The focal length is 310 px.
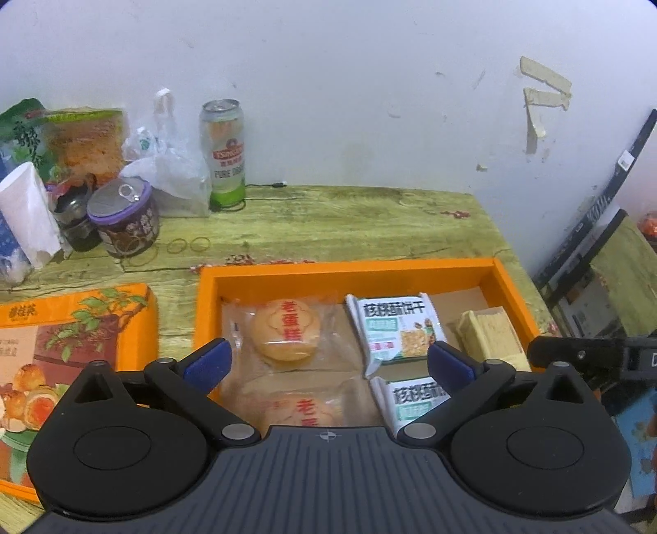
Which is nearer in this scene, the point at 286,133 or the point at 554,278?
the point at 286,133

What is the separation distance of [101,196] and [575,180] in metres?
1.02

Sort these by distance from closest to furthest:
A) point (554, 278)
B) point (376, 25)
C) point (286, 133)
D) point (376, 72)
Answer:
point (376, 25) → point (376, 72) → point (286, 133) → point (554, 278)

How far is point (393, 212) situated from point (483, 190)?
240 millimetres

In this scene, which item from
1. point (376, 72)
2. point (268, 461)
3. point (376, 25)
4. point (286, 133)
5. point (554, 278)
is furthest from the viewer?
point (554, 278)

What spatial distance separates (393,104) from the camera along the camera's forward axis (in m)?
0.44

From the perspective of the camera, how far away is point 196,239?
1.386ft

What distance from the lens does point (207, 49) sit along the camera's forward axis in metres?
0.32

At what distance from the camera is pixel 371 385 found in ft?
0.96

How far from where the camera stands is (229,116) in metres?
0.36

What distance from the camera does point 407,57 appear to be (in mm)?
374

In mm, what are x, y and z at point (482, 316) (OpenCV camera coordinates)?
(178, 56, 324)

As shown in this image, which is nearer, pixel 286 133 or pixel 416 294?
pixel 416 294

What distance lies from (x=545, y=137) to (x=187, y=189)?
682 millimetres

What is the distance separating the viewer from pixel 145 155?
38.7cm

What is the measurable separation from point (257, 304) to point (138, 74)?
15.06 inches

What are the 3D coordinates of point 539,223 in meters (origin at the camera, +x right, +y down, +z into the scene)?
(0.580, -0.125, 0.698)

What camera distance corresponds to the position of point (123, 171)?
0.38 m

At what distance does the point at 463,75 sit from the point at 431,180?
21.7 cm

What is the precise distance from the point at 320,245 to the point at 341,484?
1.334ft

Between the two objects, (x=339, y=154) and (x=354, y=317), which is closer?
(x=354, y=317)

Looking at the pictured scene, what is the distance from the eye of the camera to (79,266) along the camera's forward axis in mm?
350

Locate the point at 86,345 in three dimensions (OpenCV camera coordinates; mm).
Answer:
(-259, 82, 245)
